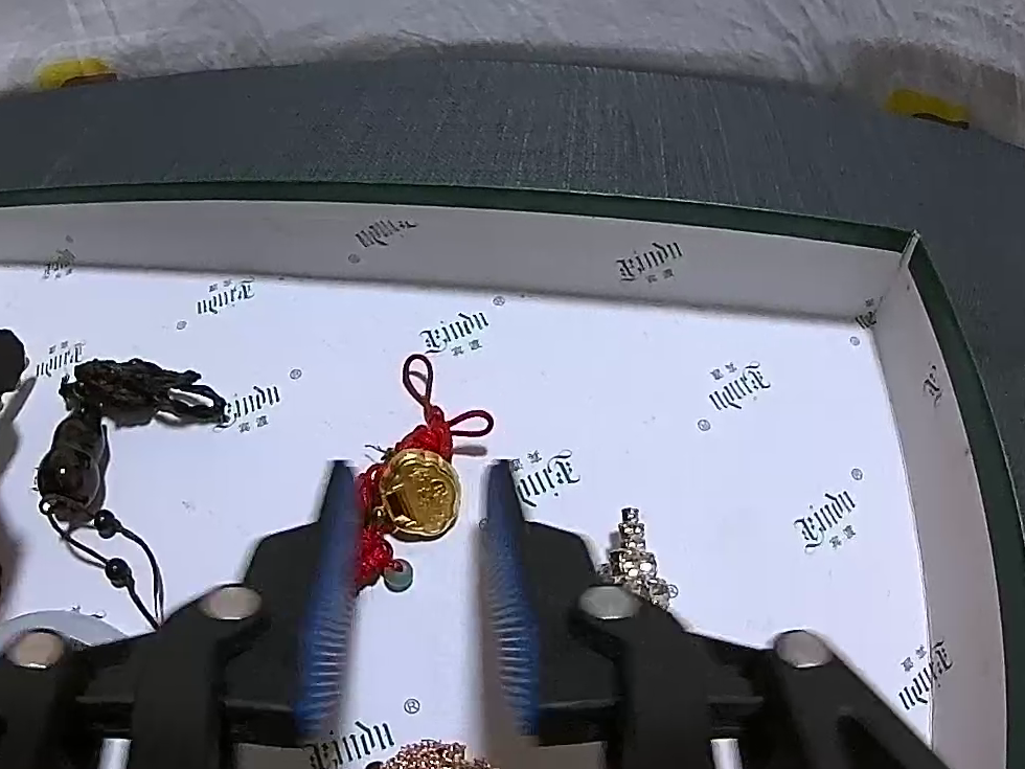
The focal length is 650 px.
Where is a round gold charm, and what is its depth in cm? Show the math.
Pixel: (418, 484)
Edge pixels: (380, 494), (460, 494)
Apparent span = 460 - 380 = 80 px
Actual span ~ 1.7 cm
Depth = focal length * actual span / apparent span = 650 * 1.7 / 80 = 13.8 cm
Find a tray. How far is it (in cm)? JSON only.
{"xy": [755, 380], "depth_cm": 15.5}
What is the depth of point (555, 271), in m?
0.174
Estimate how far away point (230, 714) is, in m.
0.062
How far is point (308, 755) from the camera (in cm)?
10.8
